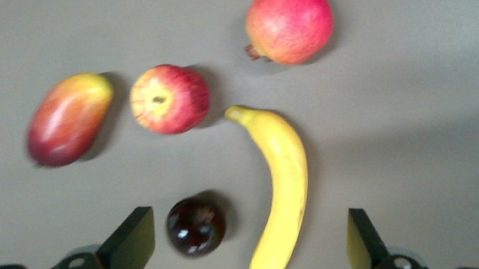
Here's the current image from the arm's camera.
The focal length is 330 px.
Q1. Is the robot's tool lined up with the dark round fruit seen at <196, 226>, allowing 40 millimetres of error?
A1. no

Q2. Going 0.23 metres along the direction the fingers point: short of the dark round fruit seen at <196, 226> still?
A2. no

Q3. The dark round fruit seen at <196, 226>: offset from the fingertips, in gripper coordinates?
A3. left 62 millimetres / down 73 millimetres / forward 149 millimetres

